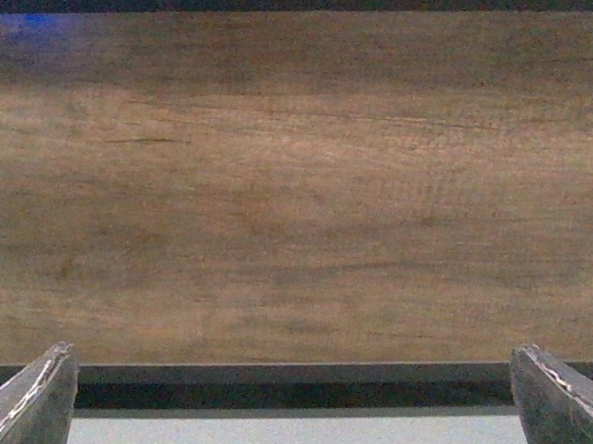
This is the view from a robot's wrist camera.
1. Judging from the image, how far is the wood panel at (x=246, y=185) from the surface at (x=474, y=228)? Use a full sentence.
The Euclidean distance from the wood panel at (x=246, y=185) to the surface at (x=474, y=228) measures 233 mm.
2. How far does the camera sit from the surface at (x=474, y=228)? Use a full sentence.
The image puts the surface at (x=474, y=228) at a depth of 553 mm.
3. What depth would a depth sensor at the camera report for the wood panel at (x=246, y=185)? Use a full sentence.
The camera sees the wood panel at (x=246, y=185) at a depth of 508 mm.
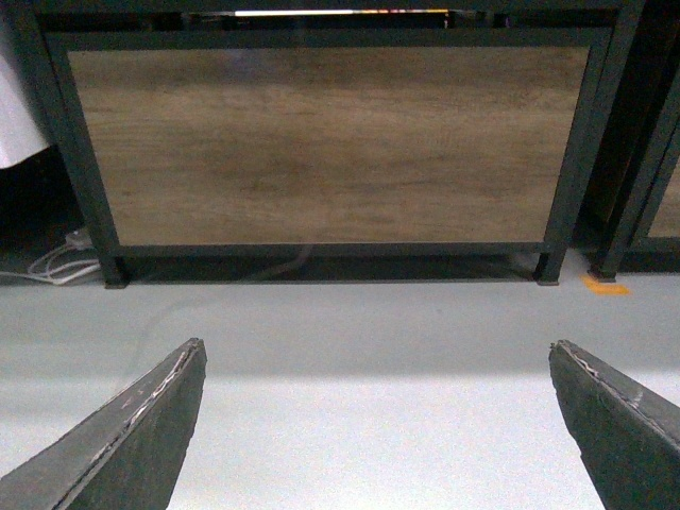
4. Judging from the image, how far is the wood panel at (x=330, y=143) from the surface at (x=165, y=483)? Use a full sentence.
The Euclidean distance from the wood panel at (x=330, y=143) to the surface at (x=165, y=483) measures 805 mm.
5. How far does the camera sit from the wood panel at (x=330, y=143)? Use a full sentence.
The image puts the wood panel at (x=330, y=143) at a depth of 838 mm.
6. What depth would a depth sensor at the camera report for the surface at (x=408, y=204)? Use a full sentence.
The camera sees the surface at (x=408, y=204) at a depth of 910 mm.
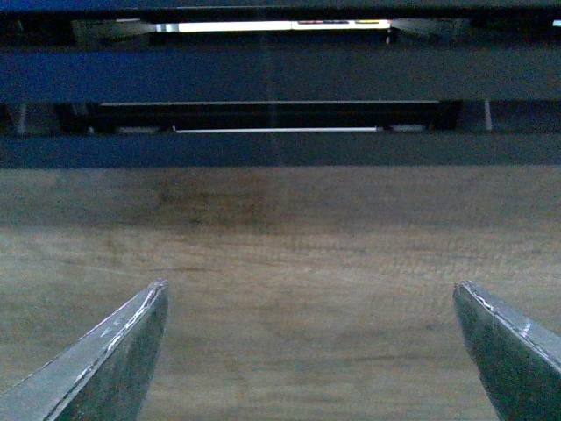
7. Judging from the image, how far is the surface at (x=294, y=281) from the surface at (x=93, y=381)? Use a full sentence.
The Euclidean distance from the surface at (x=294, y=281) to the surface at (x=93, y=381) measures 233 mm.
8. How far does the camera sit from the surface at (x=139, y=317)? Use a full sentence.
The image puts the surface at (x=139, y=317) at a depth of 82 mm.
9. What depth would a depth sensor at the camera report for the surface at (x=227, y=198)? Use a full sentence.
The camera sees the surface at (x=227, y=198) at a depth of 257 mm.
